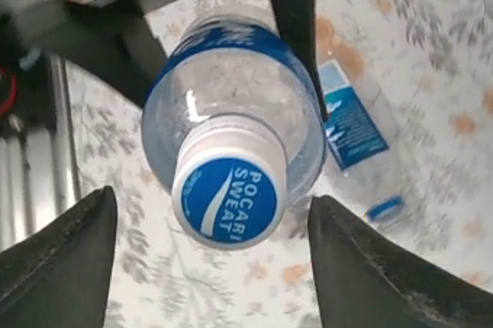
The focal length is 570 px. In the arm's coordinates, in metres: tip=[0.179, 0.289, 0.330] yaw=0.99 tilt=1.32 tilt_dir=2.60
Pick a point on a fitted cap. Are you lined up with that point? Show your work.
Fitted cap: pixel (231, 198)
Spot straight below the gripper: (212, 206)
Offset right in the picture ≈ 0.006 m
Offset up in the picture ≈ 0.000 m
Picture right, in the arm's axes = (cos(yaw), sin(yaw)) = (cos(0.99), sin(0.99)) = (0.549, 0.836)
Picture up, in the arm's axes = (-sin(yaw), cos(yaw)) = (-0.836, 0.549)
Move = offset right * picture right + offset up * picture up = 0.006 * (0.549, 0.836) + 0.000 * (-0.836, 0.549) = (0.003, 0.005) m
New position = tip + move = (0.179, 0.289) + (0.003, 0.005) = (0.182, 0.294) m
Distance to move = sqrt(0.003^2 + 0.005^2) = 0.006 m
Lined up (within 0.02 m)? 0.006 < 0.02, so yes
